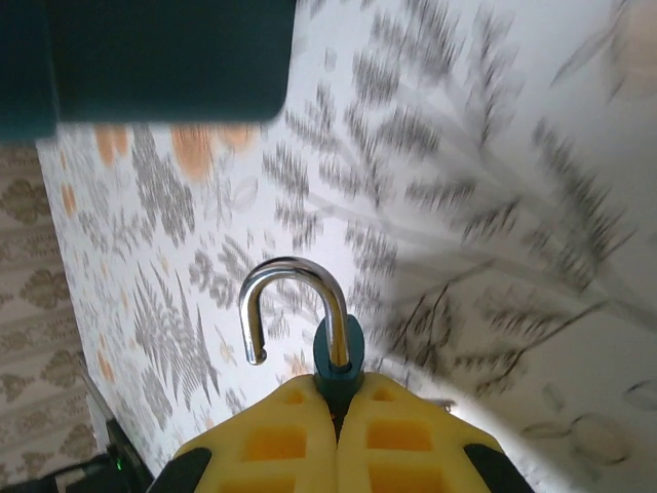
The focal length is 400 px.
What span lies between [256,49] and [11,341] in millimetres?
725

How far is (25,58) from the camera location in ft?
0.253

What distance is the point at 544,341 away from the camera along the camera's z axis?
7.7cm

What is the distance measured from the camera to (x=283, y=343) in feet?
0.495

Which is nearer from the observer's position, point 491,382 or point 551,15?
point 551,15

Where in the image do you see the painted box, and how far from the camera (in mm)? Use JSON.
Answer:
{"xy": [153, 62], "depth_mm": 92}

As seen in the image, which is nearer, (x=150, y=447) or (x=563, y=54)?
(x=563, y=54)

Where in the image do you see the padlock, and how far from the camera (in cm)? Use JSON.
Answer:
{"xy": [340, 354], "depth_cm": 8.3}

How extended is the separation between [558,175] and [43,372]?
80.1cm

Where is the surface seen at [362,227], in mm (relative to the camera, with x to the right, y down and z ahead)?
(8, -5, 108)

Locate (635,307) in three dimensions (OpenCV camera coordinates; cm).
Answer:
(5.0, 1.0, 6.5)

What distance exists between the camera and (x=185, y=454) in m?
0.062

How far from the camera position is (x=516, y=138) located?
73mm

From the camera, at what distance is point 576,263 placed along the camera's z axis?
0.230ft

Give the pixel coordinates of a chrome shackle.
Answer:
[292,275]

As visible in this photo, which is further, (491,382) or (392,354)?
(392,354)

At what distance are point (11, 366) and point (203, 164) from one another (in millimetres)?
670

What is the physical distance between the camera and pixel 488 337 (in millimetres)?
86

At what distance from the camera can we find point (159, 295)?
0.256m

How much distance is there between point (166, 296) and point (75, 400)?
23.65 inches
